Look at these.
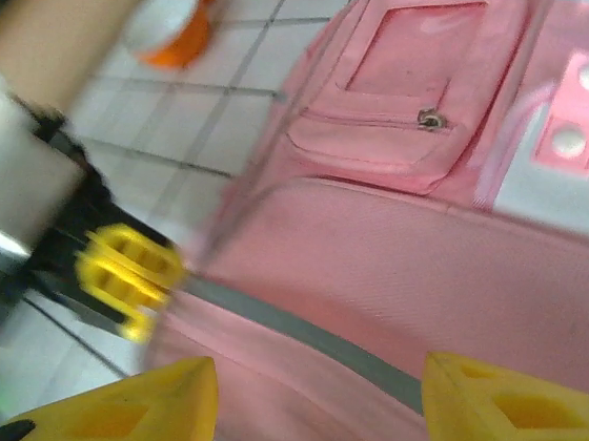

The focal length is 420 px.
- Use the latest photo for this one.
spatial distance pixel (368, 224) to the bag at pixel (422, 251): 3.2 centimetres
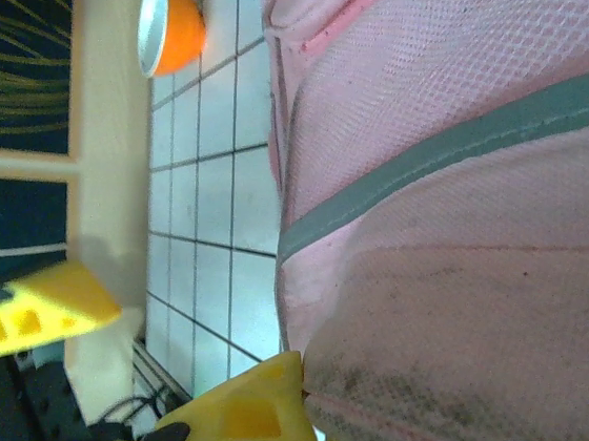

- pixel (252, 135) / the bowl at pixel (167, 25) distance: 16.7 centimetres
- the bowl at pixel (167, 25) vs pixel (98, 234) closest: the bowl at pixel (167, 25)
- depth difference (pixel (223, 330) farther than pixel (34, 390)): 23.9 centimetres
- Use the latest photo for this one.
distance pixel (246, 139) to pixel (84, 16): 49.8 centimetres
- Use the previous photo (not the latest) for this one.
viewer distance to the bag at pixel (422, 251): 18.5 centimetres
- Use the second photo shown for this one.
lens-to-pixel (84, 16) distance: 70.5 centimetres
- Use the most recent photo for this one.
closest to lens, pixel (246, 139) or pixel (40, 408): pixel (40, 408)
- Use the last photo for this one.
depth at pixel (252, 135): 40.4 centimetres
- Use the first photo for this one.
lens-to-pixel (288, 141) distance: 26.1 centimetres
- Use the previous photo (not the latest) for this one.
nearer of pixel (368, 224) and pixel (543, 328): pixel (543, 328)
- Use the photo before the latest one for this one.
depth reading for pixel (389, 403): 15.7 centimetres
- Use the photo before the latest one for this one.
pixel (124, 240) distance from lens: 21.8 centimetres
